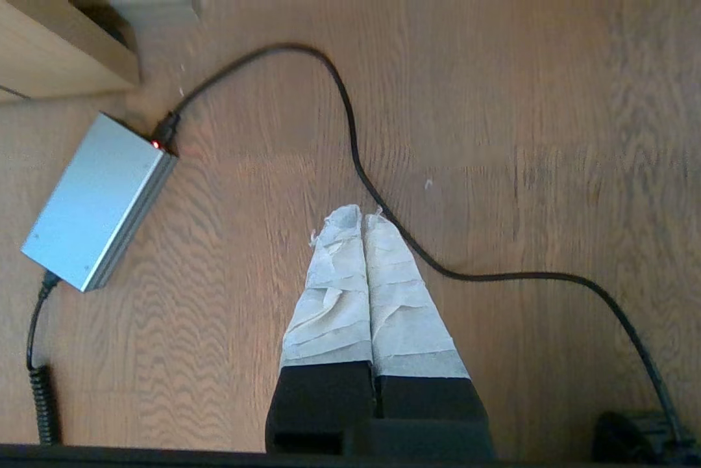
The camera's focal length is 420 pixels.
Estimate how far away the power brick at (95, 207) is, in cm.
56.4
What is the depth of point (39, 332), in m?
0.626
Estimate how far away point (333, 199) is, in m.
0.588
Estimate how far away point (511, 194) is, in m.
0.575
